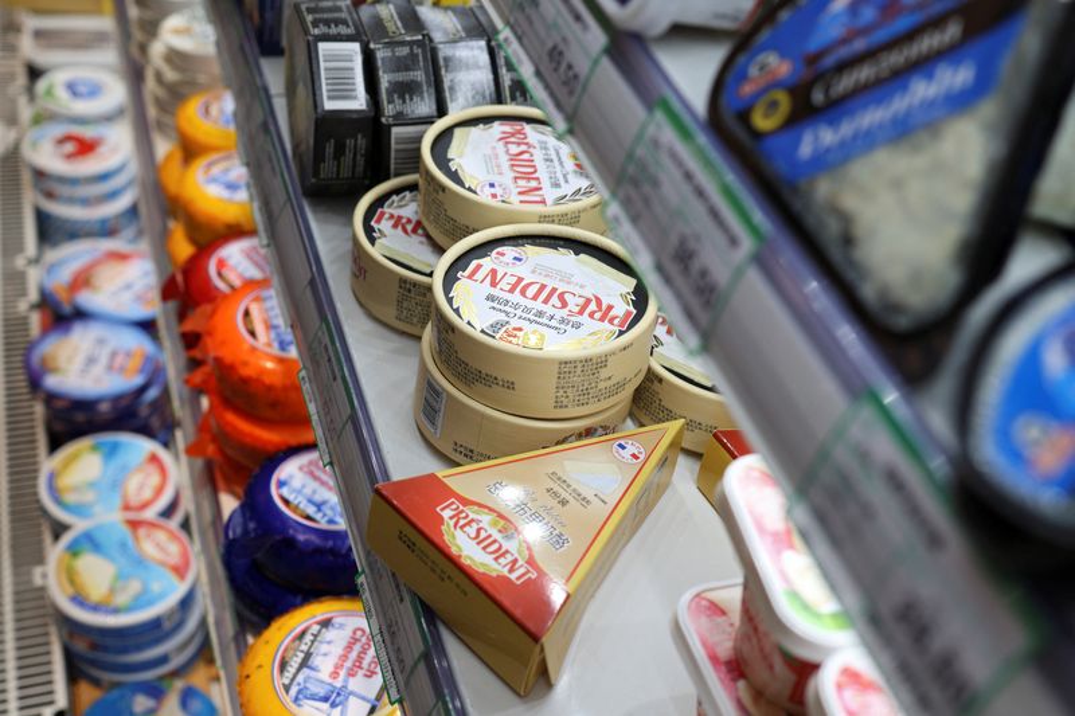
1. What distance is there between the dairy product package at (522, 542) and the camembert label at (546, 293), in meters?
0.133 m.
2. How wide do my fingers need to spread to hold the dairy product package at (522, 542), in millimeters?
97 mm.
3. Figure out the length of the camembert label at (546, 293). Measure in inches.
3.9 in.
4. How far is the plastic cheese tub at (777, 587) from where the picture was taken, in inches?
24.8 in.
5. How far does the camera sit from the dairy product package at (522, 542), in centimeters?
70.8 cm.
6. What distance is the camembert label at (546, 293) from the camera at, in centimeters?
78.1 cm.
